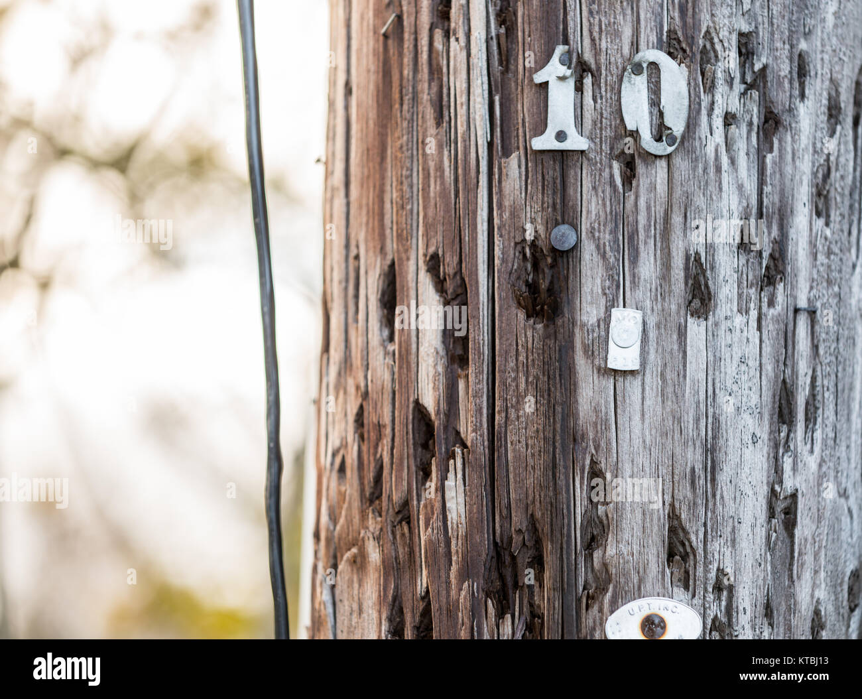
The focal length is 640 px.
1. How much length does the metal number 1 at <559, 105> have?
4.4 cm.
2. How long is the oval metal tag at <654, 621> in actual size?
4.0 cm.
